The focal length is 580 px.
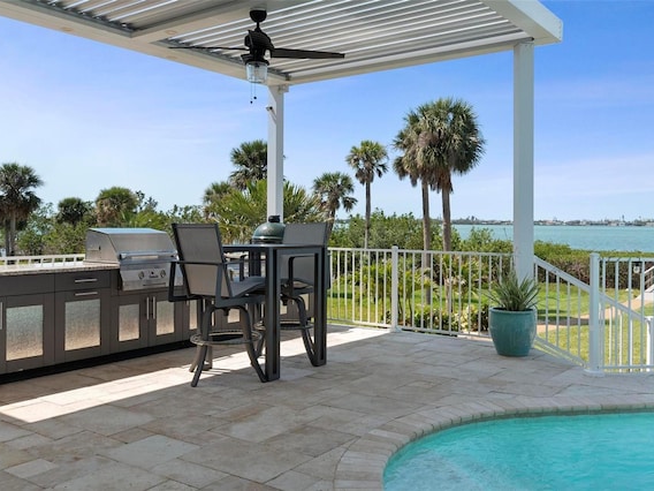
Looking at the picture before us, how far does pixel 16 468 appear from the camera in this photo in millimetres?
2562

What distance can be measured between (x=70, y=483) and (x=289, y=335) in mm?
3698

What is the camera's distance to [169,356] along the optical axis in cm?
498

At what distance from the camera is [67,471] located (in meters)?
2.52

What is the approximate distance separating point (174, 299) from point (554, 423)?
8.85ft

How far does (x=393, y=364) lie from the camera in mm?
4715

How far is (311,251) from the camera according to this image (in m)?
4.49

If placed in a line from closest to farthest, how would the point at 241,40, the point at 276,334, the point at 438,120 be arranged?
the point at 276,334, the point at 241,40, the point at 438,120

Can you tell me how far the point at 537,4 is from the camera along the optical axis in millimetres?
4748

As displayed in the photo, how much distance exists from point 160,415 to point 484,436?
1.85 metres

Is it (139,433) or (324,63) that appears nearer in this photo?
(139,433)

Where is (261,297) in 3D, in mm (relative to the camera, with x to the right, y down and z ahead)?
(-465, 375, 4168)

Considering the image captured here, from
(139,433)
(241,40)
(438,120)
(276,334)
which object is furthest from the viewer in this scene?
(438,120)

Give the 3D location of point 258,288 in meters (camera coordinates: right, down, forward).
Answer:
(-0.50, 0.31, 4.23)

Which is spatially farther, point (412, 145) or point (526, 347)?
point (412, 145)

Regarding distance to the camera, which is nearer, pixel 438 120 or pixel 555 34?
pixel 555 34

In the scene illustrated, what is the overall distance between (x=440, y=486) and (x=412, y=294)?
440 cm

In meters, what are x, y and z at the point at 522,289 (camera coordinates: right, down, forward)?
(1.66, 0.38, 4.94)

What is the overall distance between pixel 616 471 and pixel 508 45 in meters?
3.86

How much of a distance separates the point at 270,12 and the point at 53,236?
1995 cm

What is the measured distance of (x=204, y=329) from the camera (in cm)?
407

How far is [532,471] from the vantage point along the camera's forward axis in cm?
287

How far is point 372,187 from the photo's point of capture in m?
29.3
